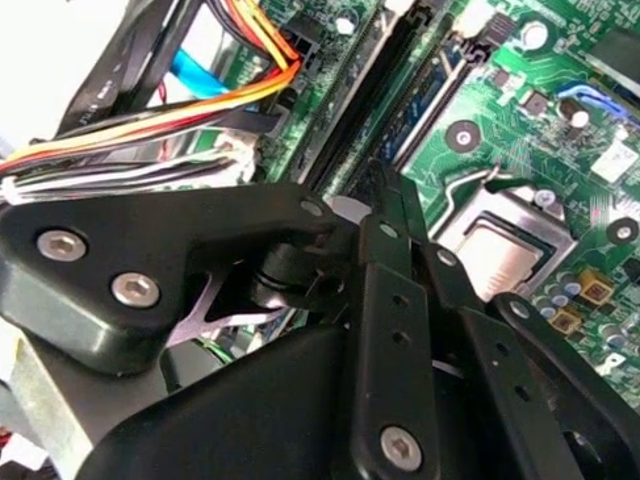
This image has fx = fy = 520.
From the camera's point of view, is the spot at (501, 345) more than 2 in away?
Yes.

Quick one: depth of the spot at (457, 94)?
6.6 in.

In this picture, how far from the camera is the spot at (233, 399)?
2.8 in.

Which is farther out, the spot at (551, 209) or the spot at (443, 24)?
The spot at (551, 209).

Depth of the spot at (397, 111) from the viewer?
6.6 in.

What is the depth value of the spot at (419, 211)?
5.8 in.

